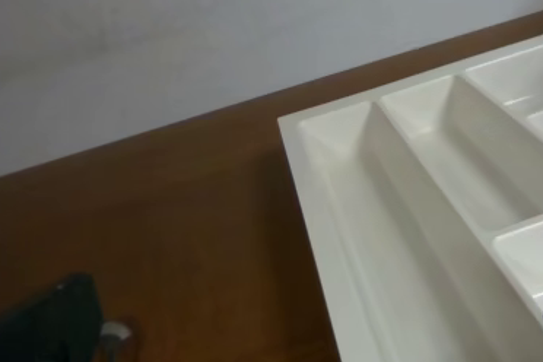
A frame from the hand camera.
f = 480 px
The axial distance from the jaws to the tray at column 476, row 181 is 25.1 cm.
To line up with the tray, the gripper must shift right.
